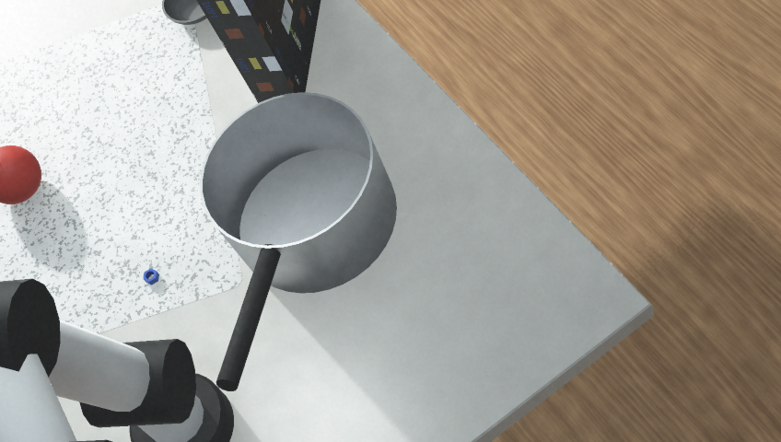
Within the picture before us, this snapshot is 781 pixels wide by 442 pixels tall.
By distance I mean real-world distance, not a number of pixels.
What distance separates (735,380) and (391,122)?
2.553 ft

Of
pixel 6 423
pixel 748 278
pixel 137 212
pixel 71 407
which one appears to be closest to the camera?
pixel 6 423

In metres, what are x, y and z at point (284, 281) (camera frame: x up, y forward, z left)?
(-0.068, 1.473, 0.119)

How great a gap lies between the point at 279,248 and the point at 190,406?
19.0 centimetres

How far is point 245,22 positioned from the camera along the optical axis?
1.484m

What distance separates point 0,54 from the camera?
1807 mm

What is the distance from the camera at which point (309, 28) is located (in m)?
1.660

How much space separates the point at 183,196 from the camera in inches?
63.19

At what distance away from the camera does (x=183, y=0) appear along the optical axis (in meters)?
1.761

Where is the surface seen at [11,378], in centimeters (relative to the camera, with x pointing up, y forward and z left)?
(-12.2, 102.3, 29.5)

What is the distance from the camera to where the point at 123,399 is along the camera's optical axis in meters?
1.257

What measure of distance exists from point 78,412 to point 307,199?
1.172ft

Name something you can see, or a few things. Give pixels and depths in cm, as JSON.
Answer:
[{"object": "pot", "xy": [294, 197], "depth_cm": 155.8}]

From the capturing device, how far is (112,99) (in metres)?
1.712

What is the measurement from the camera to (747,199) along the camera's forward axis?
2.166 meters

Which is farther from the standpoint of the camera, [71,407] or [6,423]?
[71,407]

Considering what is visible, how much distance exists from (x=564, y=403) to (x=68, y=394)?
41.87 inches

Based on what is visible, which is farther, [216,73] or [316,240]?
[216,73]
